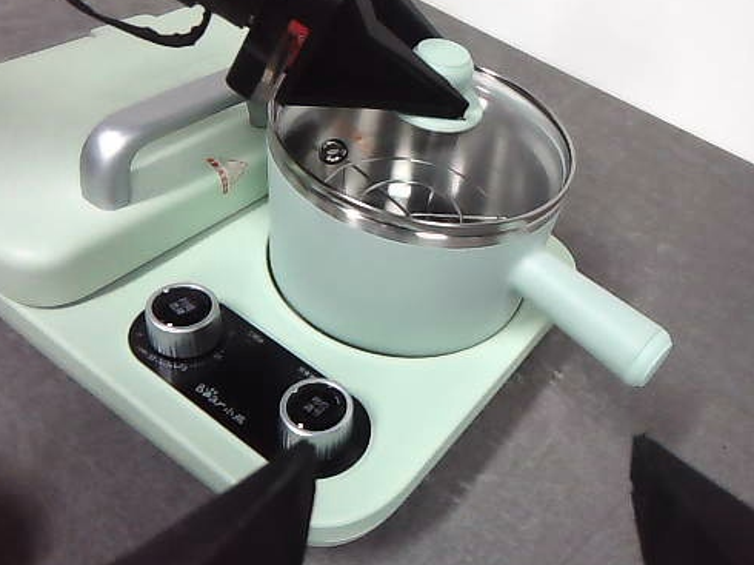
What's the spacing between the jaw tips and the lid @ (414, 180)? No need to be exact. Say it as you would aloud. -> Twenty-nine centimetres.
